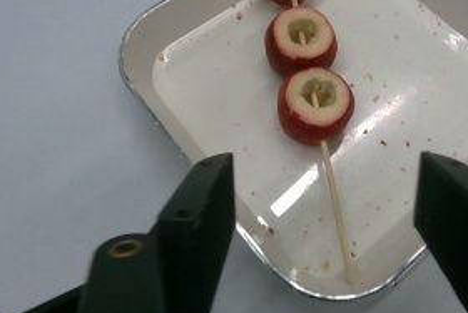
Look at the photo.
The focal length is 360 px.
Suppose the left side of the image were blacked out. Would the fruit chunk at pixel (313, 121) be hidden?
No
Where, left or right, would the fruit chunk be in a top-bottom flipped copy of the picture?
Right
